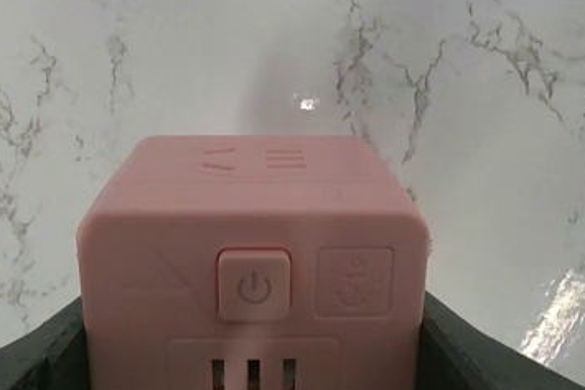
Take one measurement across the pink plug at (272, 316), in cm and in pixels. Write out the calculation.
Actual span: about 5.8 cm
Opposite edges: (84, 316), (421, 316)
Span in the image = 421 - 84 = 337 px
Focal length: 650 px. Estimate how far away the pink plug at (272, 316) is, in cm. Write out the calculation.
Distance = focal length * actual span / span in the image = 650 * 5.8 / 337 = 11.2 cm
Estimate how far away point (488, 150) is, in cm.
19.6
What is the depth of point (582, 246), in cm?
19.5
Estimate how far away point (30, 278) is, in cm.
24.4
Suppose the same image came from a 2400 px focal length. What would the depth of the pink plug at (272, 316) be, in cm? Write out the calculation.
Distance = focal length * actual span / span in the image = 2400 * 5.8 / 337 = 41.3 cm
